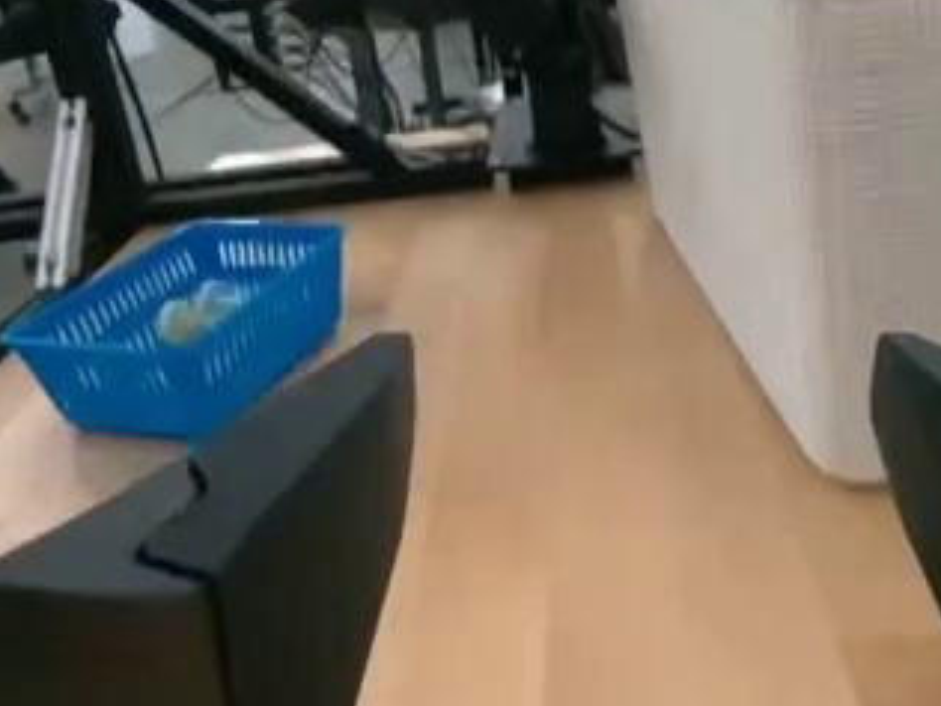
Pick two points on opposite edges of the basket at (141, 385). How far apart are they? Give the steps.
Real size ≈ 16.2 cm
Edge pixels: (59, 408), (341, 247)
Apparent size = √((341 - 59)² + (408 - 247)²) = 325 px
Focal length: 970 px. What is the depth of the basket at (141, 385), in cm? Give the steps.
Distance from the camera = focal length · real size / apparent size = 970 · 16.2 / 325 = 48.4 cm
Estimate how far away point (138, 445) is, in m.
0.472
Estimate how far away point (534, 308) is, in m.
0.560
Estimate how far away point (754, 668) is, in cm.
30.1
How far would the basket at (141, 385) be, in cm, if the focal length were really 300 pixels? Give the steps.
Distance from the camera = focal length · real size / apparent size = 300 · 16.2 / 325 = 15.0 cm
